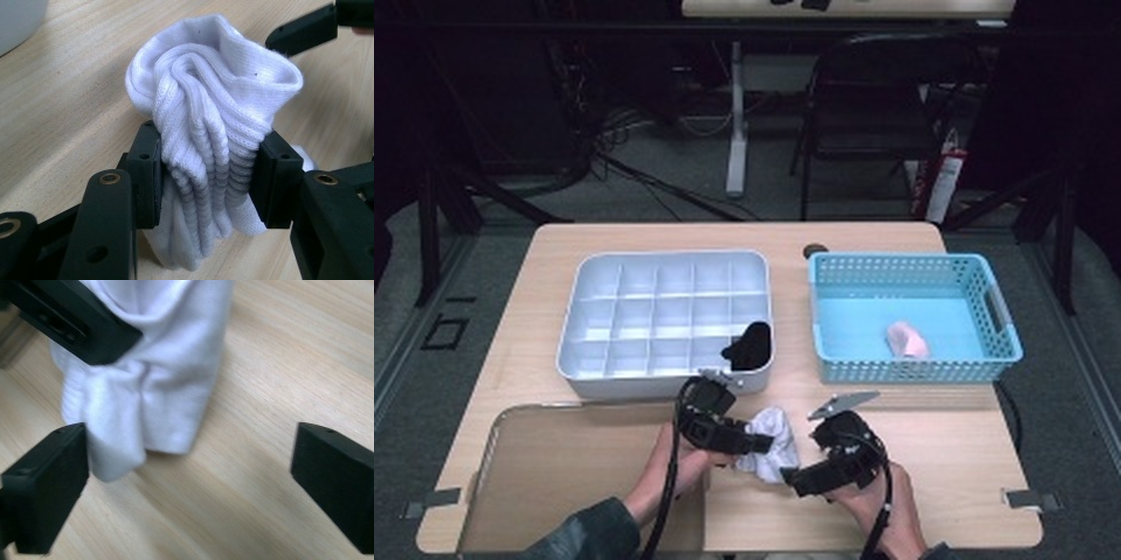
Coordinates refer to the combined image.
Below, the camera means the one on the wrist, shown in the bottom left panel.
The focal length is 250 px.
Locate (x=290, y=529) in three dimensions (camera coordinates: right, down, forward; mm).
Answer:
(44, 47, 112)

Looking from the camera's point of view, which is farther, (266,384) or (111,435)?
(266,384)

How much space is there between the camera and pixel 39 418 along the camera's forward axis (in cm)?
14.1

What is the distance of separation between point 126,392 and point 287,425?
7.6cm

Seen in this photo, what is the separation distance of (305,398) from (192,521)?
80 millimetres

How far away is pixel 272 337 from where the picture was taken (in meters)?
0.14

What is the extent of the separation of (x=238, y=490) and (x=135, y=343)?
79 mm

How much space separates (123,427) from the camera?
0.10 metres

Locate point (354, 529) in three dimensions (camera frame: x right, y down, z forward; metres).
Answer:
(0.043, 0.028, 0.069)

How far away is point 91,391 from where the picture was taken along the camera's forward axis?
10.2 cm

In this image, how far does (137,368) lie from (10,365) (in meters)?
0.11

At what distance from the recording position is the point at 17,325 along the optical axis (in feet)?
0.53

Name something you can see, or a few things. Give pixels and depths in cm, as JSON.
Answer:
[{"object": "sock", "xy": [154, 397], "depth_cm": 10.9}]

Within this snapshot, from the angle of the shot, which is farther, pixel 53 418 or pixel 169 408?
pixel 53 418

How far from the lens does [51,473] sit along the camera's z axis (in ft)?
0.21

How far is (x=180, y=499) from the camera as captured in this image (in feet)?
0.40

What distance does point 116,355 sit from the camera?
3.96 inches

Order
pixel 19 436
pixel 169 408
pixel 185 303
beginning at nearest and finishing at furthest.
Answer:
pixel 185 303 < pixel 169 408 < pixel 19 436
